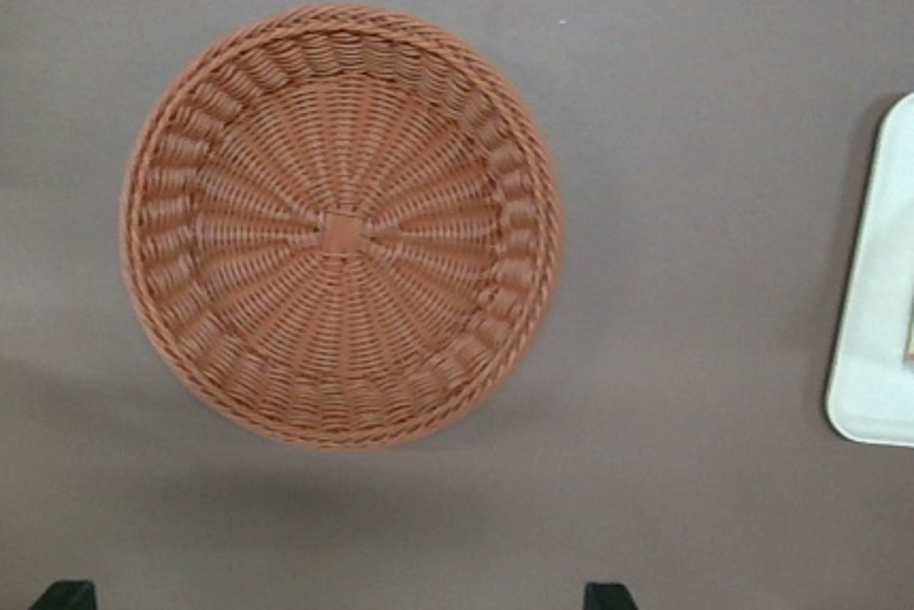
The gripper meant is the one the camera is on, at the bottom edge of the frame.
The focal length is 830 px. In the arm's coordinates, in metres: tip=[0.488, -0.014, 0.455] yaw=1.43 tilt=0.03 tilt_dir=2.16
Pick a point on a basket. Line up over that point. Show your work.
Basket: pixel (344, 227)
Spot straight below the gripper: (375, 314)
Error right in the picture ≈ -0.021 m
Error up in the picture ≈ 0.064 m
Picture right, in the arm's axes = (cos(yaw), sin(yaw)) = (cos(1.43), sin(1.43)) = (0.140, 0.990)
Picture up, in the arm's axes = (-sin(yaw), cos(yaw)) = (-0.990, 0.140)
Move = error right * picture right + error up * picture up = -0.021 * (0.140, 0.990) + 0.064 * (-0.990, 0.140) = (-0.066, -0.012) m
Goal = tip + move = (0.488, -0.014) + (-0.066, -0.012) = (0.422, -0.026) m
Distance to move = sqrt((-0.066)^2 + (-0.012)^2) = 0.067 m
Lined up before moving (within 0.02 m)? 0.067 >= 0.02, so no
